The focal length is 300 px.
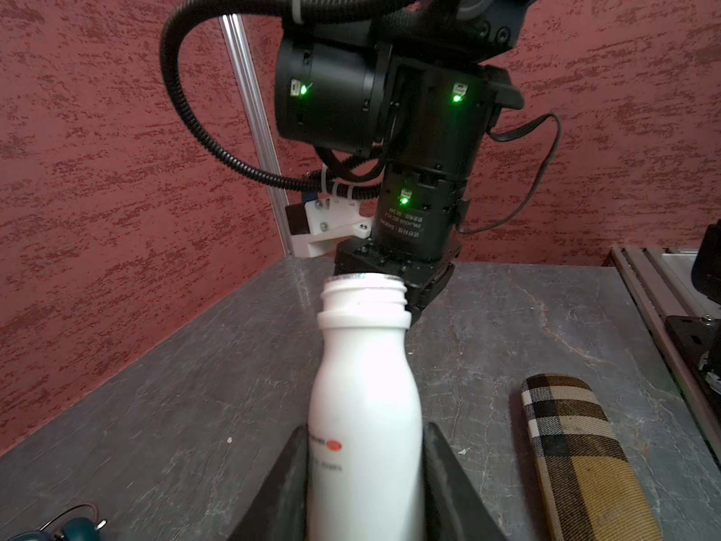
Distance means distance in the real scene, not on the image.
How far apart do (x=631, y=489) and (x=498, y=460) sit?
0.093 m

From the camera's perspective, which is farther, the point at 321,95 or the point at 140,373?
the point at 140,373

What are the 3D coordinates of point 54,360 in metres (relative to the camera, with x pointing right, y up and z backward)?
(-0.435, -0.120, -0.440)

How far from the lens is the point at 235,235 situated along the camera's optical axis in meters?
0.710

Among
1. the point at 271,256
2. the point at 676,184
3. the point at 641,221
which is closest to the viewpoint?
the point at 676,184

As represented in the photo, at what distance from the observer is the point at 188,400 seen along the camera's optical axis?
40.8 centimetres

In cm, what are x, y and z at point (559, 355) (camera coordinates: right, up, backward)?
(23.6, -9.4, -35.8)

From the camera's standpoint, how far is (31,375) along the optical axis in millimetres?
421

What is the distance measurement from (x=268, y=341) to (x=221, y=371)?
7.7 cm

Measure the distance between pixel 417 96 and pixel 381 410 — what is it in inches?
5.99

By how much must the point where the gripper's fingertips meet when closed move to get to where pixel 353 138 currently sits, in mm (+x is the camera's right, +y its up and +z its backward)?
(-5, 119, -75)

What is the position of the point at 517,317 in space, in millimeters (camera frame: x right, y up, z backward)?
(225, -62, -432)

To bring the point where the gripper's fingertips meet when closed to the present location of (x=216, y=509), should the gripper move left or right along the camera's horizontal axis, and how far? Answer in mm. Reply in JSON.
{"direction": "left", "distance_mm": 130}

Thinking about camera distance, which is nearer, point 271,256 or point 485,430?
point 485,430

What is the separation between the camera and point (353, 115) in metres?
0.161

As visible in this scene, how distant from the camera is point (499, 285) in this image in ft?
1.686

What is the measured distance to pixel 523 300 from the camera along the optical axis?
46.5 cm

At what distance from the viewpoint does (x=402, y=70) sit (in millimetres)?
160

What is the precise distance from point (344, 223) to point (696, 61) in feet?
1.830

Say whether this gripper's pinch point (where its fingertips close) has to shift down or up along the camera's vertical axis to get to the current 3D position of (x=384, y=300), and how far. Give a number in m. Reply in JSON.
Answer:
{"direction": "up", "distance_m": 0.042}

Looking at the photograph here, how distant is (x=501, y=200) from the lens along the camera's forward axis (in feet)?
1.950

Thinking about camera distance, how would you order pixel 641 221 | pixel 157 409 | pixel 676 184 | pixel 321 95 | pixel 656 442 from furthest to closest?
pixel 641 221, pixel 676 184, pixel 157 409, pixel 656 442, pixel 321 95

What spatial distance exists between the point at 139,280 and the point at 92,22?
370mm

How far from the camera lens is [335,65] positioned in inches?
6.02

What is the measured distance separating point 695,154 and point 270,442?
2.303 ft

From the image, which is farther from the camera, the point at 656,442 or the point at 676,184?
the point at 676,184

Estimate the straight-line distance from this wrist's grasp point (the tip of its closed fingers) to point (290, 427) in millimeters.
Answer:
281
